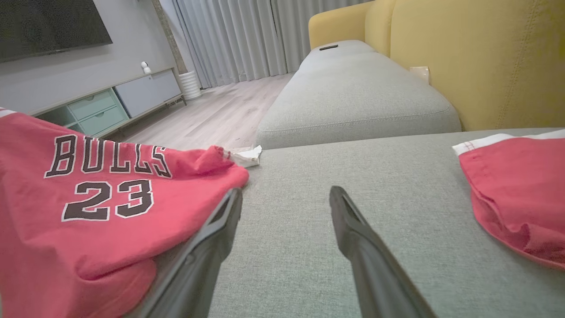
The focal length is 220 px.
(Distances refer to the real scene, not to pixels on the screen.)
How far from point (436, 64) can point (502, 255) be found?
737mm

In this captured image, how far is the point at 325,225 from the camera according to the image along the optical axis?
0.727 feet

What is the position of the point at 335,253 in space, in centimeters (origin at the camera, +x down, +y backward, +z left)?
(6.8, -19.3, -4.7)

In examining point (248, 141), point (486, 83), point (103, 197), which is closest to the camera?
point (103, 197)

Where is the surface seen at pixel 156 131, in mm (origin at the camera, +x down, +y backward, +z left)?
(-454, -2169, 1272)

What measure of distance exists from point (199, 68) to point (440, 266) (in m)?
4.379

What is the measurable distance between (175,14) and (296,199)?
14.310 feet

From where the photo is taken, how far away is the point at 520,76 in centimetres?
39.0

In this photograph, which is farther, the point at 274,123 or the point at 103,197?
the point at 274,123

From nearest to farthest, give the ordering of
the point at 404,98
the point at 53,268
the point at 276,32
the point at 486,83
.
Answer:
the point at 53,268, the point at 486,83, the point at 404,98, the point at 276,32

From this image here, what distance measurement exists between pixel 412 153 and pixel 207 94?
3.611 m

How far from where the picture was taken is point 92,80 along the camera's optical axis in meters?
2.144

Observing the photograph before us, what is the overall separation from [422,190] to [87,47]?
3002mm

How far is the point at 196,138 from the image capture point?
1716 millimetres

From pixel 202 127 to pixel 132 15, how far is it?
2032mm

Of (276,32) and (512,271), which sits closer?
(512,271)

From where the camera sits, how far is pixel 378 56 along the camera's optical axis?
115.2 cm

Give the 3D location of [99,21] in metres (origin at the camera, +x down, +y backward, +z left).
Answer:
(-1.586, -2.112, 1.879)

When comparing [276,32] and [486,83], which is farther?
[276,32]

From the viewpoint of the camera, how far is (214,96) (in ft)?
10.129

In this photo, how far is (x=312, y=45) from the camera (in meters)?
2.555

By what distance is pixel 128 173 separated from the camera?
1.028 ft

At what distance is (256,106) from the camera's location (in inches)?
85.06
